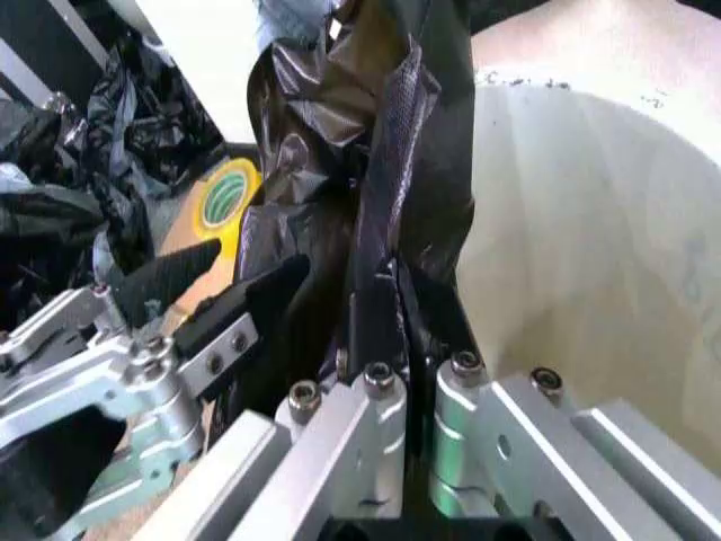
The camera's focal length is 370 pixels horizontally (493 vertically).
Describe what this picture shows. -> A close-up view shows a metal gripper with black fingers at a crumpled dark plastic bag, with a roll of tape and more black plastic nearby.
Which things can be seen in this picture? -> There are metal gripper arms with black fingers, dark shiny plastic, a roll of yellow tape and a large pale rounded surface.
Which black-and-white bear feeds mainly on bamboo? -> The giant panda
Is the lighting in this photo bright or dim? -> The lighting is bright, with pale areas that look washed out.
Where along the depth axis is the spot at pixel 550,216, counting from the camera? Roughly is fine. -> 26 cm
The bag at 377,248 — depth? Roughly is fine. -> 13 cm
